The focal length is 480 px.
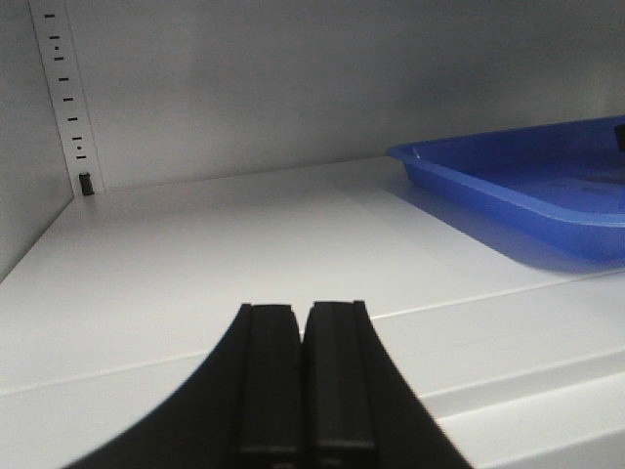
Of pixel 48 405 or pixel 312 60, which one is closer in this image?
pixel 48 405

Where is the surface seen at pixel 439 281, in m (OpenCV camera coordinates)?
(0.074, 0.037, 0.257)

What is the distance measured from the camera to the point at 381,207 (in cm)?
38.9

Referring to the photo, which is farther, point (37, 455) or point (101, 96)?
point (101, 96)

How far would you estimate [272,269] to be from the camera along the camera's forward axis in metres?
0.291

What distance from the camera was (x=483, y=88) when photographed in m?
0.603

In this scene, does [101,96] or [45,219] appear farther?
[101,96]

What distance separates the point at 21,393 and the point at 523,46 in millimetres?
627

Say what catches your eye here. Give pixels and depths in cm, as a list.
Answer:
- tray (488, 187): 30.9 cm

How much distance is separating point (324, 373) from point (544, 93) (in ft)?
2.128

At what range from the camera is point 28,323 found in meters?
0.251

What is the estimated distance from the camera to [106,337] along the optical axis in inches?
9.09

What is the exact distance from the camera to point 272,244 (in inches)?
13.09

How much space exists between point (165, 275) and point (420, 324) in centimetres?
15.8

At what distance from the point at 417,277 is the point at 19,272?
0.256 m

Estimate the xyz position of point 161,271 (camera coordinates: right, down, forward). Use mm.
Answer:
(-88, 37, 304)

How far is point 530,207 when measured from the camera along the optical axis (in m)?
0.265

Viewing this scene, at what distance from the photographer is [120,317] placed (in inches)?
9.84
